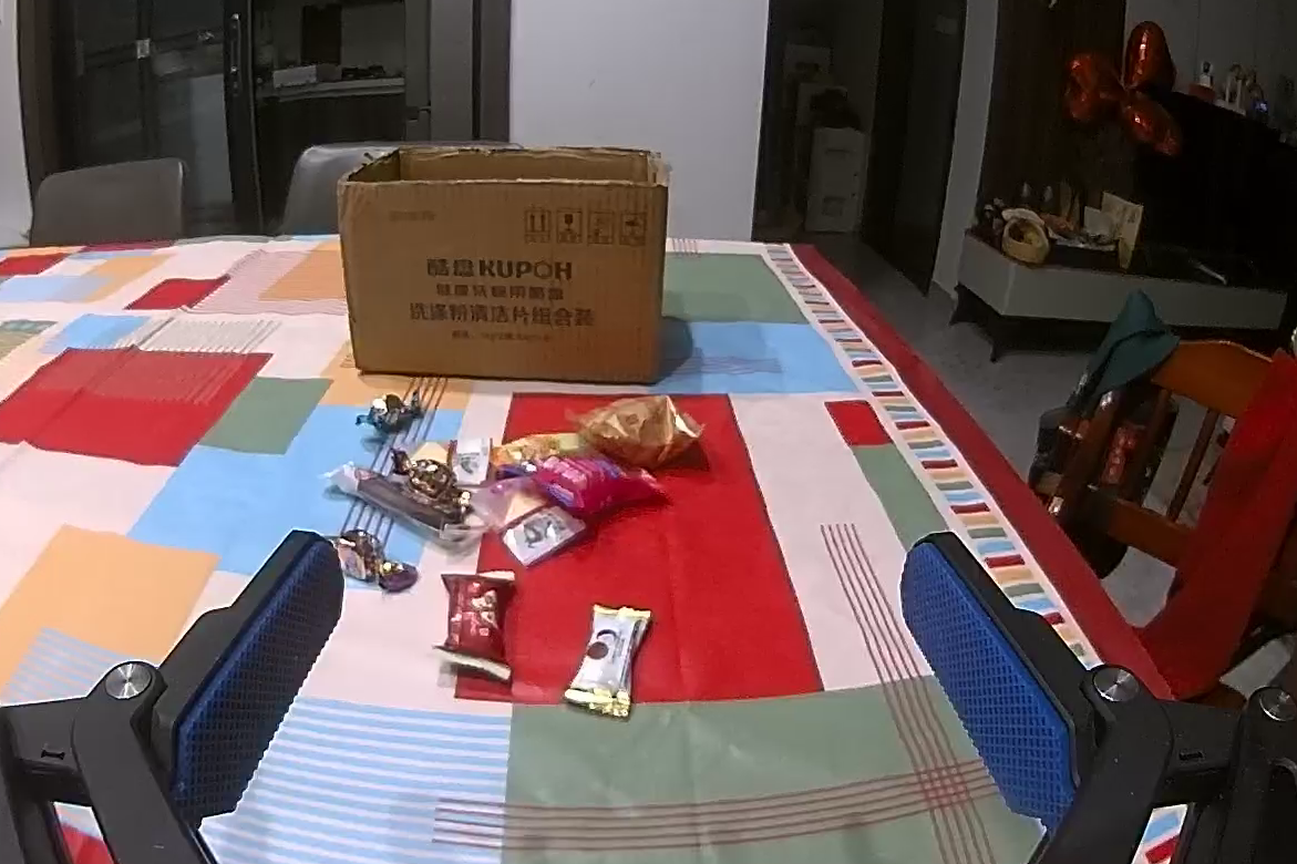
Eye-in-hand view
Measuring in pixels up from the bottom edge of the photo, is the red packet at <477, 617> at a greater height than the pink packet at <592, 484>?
No
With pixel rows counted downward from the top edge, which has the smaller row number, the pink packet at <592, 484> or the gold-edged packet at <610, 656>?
The pink packet
